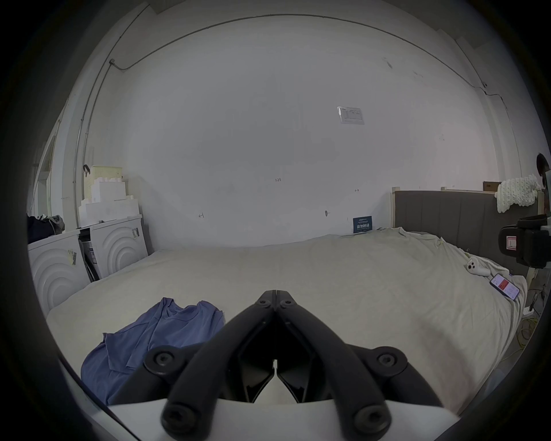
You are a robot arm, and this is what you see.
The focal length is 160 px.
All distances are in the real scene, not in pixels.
1. Distance, the spot at pixel column 309, row 203 to the spot at pixel column 276, row 139?
Around 54.2 cm, point to point.
2. Work out how far the spot at pixel column 333, row 232 is from the camera's viewpoint.
I'd say 121.4 cm.
3. Tell me the distance from the viewpoint to the spot at pixel column 381, row 105.
Approximately 102.7 cm.
4. How far from the camera would you say the spot at pixel column 195, row 255 is?
Its depth is about 100.0 cm.
5. What's the distance from my viewpoint to the spot at pixel column 276, row 139?
Roughly 112.0 cm.
6. How far from the spot at pixel column 333, row 232 is the spot at pixel column 396, row 222?
The distance is about 52.4 cm.
7. How far does the spot at pixel column 397, row 199 sit from the spot at pixel column 381, row 105?
Looks like 89.0 cm.
